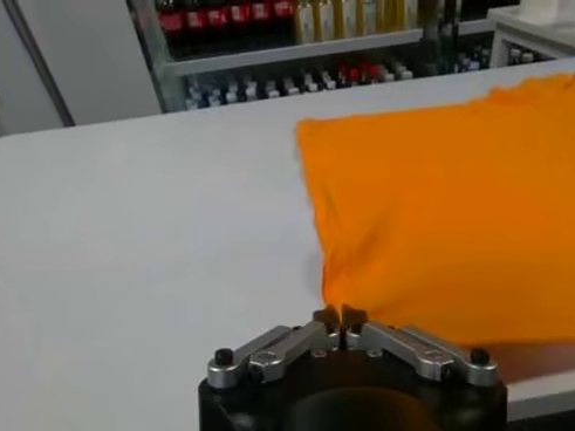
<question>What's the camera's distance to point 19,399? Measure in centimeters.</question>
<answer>The distance from the camera to point 19,399 is 28 centimeters.</answer>
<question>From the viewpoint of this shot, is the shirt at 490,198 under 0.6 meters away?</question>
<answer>Yes.</answer>
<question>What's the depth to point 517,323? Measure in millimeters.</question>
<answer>The depth of point 517,323 is 257 millimeters.</answer>
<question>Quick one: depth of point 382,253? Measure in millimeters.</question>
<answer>In this image, the depth of point 382,253 is roughly 334 millimeters.</answer>
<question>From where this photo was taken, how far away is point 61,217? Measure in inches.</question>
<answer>The z-distance from the camera to point 61,217 is 19 inches.</answer>
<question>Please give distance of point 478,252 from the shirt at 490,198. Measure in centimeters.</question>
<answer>distance from point 478,252 to the shirt at 490,198 is roughly 9 centimeters</answer>
